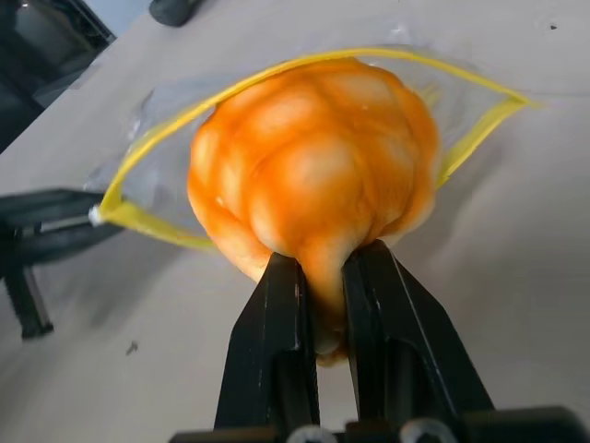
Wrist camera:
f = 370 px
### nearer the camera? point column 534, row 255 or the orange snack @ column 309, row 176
orange snack @ column 309, row 176

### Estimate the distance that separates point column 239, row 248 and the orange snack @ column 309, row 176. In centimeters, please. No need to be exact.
3

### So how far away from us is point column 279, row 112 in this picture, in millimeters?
82

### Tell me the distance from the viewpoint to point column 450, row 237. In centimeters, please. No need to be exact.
14

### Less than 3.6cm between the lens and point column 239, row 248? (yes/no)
no

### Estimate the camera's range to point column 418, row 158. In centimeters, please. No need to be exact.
9

